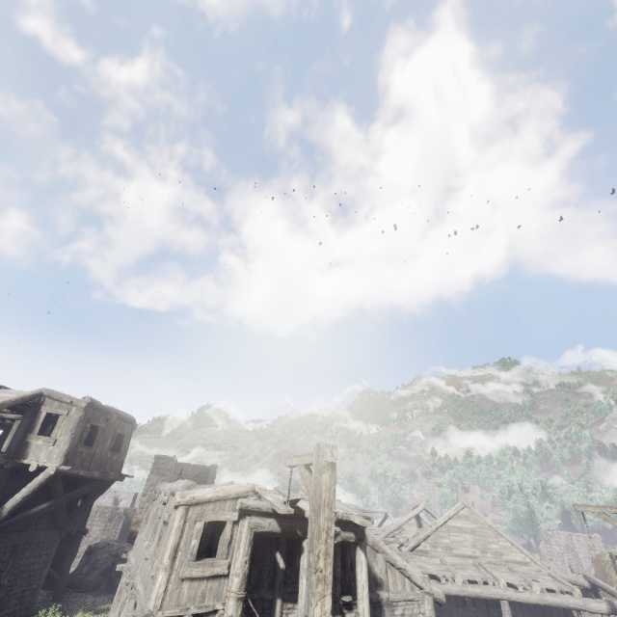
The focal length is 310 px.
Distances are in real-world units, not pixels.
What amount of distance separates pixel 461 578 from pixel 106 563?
2146cm

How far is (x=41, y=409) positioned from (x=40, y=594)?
11.6m

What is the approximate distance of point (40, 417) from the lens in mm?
14219

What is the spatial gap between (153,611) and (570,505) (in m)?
81.3

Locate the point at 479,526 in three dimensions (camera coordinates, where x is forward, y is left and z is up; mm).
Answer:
(19984, -11085, -14145)

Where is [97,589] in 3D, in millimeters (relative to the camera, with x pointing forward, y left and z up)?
(18344, 12525, -16710)

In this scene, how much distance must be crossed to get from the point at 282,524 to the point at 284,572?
2.91 m

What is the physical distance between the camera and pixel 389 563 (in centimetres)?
1357

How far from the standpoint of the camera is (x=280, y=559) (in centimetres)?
1154

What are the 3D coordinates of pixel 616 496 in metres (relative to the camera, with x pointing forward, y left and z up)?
(59.31, -59.22, -36.05)

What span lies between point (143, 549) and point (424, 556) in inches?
642

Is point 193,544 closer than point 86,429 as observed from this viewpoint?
Yes

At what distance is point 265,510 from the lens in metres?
10.0

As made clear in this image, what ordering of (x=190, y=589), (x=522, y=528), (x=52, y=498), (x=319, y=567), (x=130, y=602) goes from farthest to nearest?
(x=522, y=528), (x=52, y=498), (x=130, y=602), (x=190, y=589), (x=319, y=567)

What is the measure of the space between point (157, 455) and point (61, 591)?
11482 mm

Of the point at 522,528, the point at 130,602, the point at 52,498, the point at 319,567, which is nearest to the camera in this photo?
the point at 319,567

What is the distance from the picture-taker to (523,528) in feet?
175

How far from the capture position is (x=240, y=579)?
356 inches

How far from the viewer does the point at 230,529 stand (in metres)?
9.64

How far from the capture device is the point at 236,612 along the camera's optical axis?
866cm

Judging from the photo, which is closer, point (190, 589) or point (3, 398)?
point (190, 589)

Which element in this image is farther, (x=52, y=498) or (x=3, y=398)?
(x=52, y=498)

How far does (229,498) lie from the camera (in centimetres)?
1002
